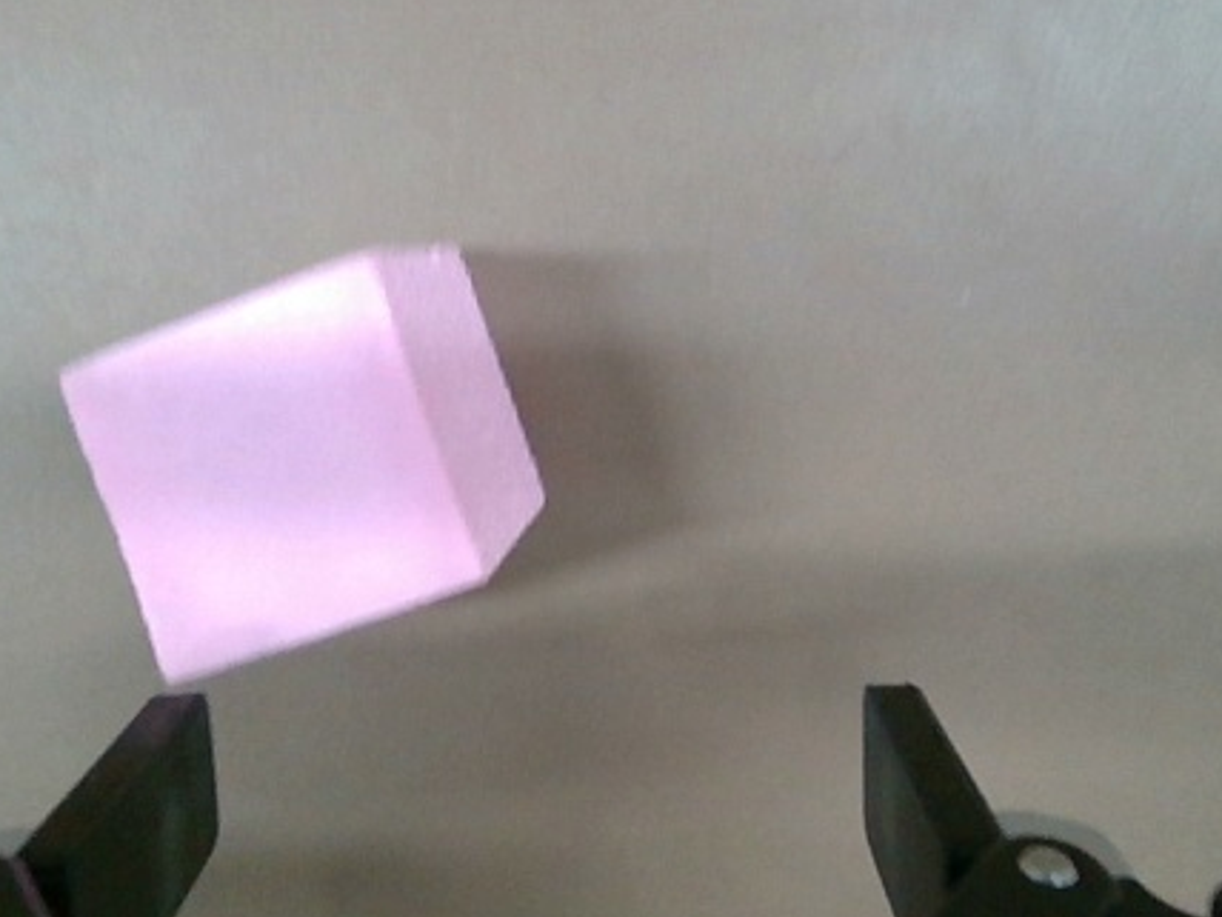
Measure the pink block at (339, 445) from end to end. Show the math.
True span ≈ 7.8 cm
Edge pixels: (114, 524), (505, 388)
Apparent span = sqrt((505 - 114)^2 + (524 - 388)^2) = 414 px
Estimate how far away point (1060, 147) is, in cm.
22.6
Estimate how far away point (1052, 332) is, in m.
0.229
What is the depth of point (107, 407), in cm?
18.8
